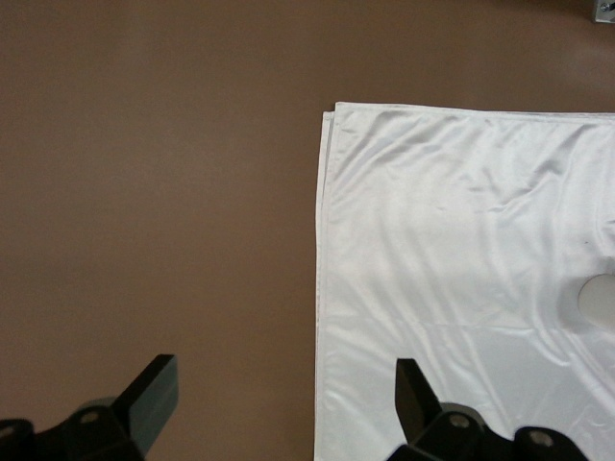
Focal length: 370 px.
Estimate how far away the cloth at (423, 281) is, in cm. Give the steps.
Actual size ~ 44.3 cm
Edge pixels: (317, 281), (584, 281)
Apparent size = 584 - 317 = 267 px
Distance from the camera = focal length * actual size / apparent size = 370 * 44.3 / 267 = 61.4 cm
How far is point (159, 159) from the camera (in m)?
0.577
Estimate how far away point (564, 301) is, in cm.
61.4
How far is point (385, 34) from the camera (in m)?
0.563
